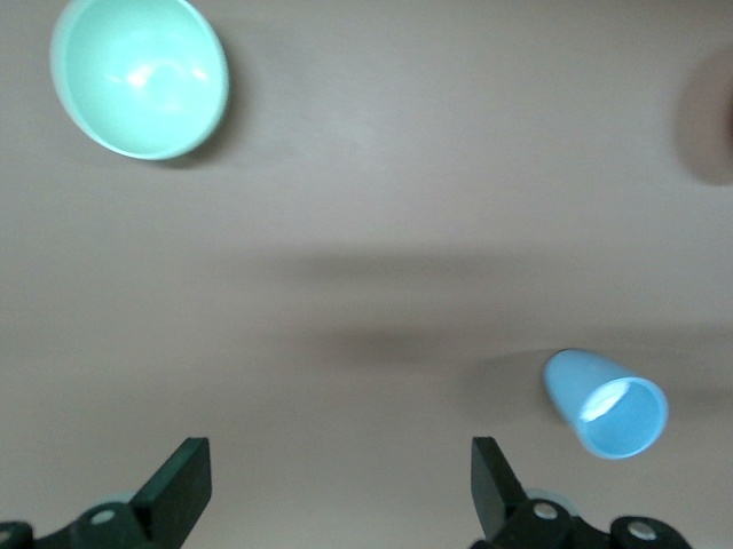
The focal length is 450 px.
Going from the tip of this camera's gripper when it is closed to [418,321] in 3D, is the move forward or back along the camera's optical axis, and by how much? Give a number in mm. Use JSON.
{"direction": "forward", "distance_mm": 311}

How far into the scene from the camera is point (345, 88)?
1.379ft

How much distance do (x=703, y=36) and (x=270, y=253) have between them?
0.471 meters

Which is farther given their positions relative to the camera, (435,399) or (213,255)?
(435,399)

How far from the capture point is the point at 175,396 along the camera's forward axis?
1.583 ft

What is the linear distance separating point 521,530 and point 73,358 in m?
0.510

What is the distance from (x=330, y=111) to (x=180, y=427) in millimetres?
375

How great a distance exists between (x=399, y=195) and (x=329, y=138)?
87 mm

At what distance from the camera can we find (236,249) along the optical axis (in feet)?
1.476

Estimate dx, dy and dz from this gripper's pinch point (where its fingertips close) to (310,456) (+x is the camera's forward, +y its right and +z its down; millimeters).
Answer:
(341, -57, 141)

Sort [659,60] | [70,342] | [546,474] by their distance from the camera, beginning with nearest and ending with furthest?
1. [659,60]
2. [70,342]
3. [546,474]

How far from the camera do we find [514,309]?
477 mm

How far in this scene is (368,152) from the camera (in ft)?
1.425

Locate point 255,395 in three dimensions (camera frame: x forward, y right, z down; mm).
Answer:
(486, -125, 127)

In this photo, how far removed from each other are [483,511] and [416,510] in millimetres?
446

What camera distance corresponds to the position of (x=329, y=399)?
0.491 meters

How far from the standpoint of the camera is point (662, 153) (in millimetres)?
447

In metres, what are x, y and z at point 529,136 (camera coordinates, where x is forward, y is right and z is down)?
(0.438, 0.158, -0.142)

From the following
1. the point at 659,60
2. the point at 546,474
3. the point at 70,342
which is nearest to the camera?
the point at 659,60

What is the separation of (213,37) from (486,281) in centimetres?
33.7

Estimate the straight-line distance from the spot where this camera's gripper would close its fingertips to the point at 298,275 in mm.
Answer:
308

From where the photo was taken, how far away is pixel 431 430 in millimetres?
505

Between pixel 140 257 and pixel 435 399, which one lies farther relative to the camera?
pixel 435 399

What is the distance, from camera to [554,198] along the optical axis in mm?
452

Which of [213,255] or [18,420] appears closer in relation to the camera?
[213,255]

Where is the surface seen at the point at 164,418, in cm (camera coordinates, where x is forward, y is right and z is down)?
(48.7, -22.7, 15.3)

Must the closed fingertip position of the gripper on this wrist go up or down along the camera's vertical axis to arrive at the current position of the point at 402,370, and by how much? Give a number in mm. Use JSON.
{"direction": "down", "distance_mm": 37}
